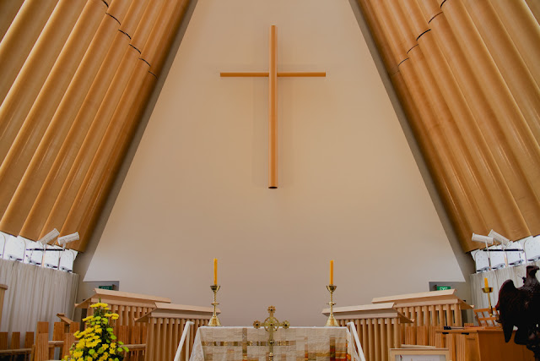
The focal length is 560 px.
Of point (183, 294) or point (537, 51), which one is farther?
point (183, 294)

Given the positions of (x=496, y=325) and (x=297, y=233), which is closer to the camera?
(x=496, y=325)

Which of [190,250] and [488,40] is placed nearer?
[488,40]

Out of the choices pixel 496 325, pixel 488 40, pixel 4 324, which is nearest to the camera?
pixel 496 325

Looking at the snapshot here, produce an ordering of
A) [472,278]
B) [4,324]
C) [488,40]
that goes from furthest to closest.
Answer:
[472,278]
[4,324]
[488,40]

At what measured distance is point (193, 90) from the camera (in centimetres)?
966

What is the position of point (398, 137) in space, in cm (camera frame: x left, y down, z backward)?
(-216, -72, -937)

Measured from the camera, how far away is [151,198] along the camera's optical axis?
9141 millimetres

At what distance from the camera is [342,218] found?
9.06m

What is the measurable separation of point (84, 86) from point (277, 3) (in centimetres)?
432

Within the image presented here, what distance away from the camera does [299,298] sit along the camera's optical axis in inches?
343

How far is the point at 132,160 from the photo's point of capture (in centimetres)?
932

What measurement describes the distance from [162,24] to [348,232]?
4.49 metres

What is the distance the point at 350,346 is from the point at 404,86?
618 centimetres

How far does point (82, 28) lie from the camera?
674 cm

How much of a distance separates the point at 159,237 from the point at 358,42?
4.80 meters

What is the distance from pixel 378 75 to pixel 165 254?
4693mm

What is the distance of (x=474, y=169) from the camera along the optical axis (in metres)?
7.93

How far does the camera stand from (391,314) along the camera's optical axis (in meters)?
5.21

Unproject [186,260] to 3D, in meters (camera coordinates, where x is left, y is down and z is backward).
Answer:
(1.33, 1.27, -8.85)

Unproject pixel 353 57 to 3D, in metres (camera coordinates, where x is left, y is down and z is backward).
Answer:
(-1.48, -2.16, -9.82)

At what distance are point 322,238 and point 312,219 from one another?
1.17 ft

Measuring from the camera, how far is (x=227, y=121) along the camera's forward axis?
375 inches
